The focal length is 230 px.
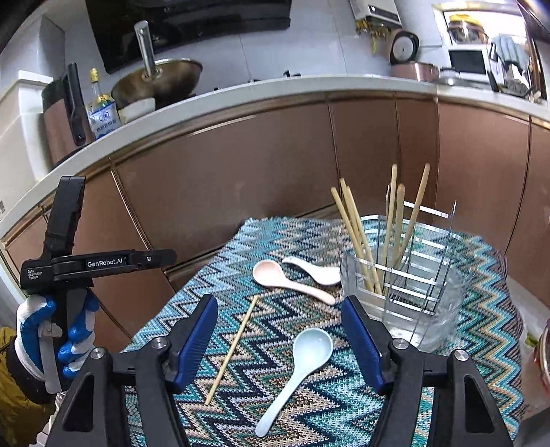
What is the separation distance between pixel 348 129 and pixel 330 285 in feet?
1.548

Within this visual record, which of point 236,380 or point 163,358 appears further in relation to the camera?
point 236,380

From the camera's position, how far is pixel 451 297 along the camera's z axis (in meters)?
0.154

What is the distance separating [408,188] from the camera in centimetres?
79.1

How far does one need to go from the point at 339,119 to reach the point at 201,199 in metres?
0.429

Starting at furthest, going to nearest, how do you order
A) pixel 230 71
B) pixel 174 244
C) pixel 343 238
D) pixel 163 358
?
pixel 230 71, pixel 174 244, pixel 343 238, pixel 163 358

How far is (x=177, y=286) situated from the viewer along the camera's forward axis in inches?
22.75

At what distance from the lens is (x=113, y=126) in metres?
0.575

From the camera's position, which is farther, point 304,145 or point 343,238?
point 304,145

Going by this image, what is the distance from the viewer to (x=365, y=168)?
669 mm

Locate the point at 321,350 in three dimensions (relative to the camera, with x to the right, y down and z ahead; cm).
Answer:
(5.5, 14.7, 22.9)

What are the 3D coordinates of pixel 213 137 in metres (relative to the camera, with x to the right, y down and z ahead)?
(-0.139, -0.198, 0.476)

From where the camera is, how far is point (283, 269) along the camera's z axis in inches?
15.60

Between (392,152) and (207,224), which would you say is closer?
(207,224)

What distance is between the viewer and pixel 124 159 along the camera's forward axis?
411mm

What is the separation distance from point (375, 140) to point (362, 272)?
1.910 ft

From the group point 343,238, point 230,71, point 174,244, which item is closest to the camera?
point 343,238

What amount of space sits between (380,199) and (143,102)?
82.0 centimetres

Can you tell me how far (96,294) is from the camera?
0.486m

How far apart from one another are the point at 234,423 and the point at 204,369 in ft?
0.304

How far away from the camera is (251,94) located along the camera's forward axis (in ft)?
1.505

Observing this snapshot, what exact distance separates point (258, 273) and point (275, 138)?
33.5cm

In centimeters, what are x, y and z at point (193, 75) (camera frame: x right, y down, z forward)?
(-26.1, -47.9, 57.3)
